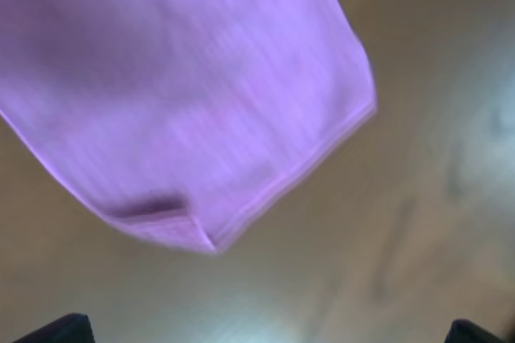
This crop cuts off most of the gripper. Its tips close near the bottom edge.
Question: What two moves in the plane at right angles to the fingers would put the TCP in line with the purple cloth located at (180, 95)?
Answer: 7.0 centimeters left; 1.1 centimeters up.

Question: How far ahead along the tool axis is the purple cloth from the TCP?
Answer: Approximately 25.4 centimeters.

